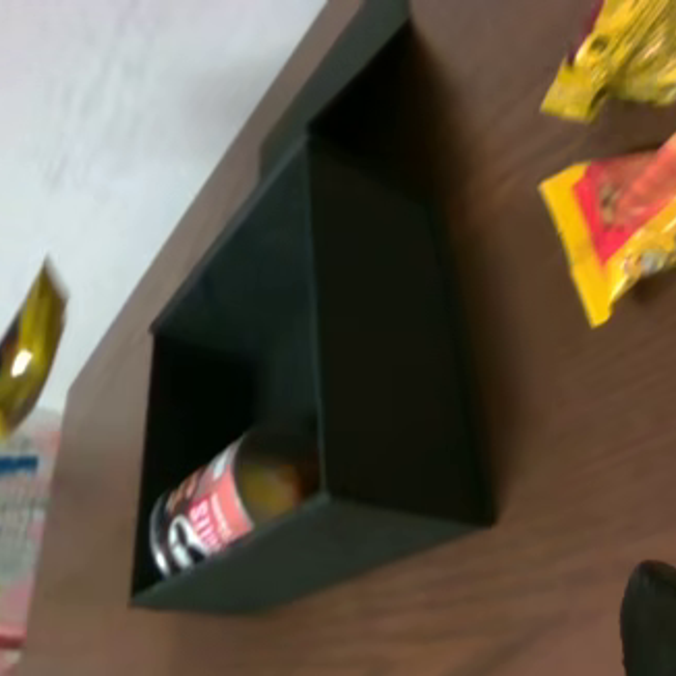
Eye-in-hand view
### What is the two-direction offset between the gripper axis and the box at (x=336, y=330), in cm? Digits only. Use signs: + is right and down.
(1.9, 2.4)

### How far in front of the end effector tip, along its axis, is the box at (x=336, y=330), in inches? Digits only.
6.8

